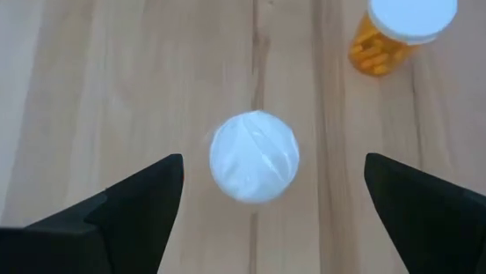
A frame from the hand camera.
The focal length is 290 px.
[request] The round white cap at (254, 146) — how wide is it in reality? Roughly is fine.
[reply] In reality, the round white cap at (254, 146) is 4 cm wide.
[request] What's the as-the-crow-flies distance from the round white cap at (254, 146) to the bottle at (409, 15)? Roughly is fine.
[reply] From the round white cap at (254, 146) to the bottle at (409, 15) it is 11 cm.
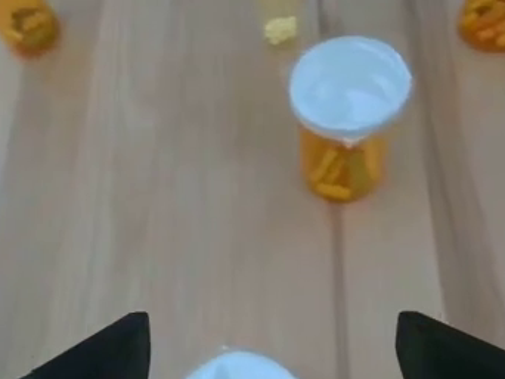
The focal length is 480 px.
[request] The white-capped amber bottle at (352, 78) — how wide is it in reality? Roughly is fine.
[reply] In reality, the white-capped amber bottle at (352, 78) is 4 cm wide.
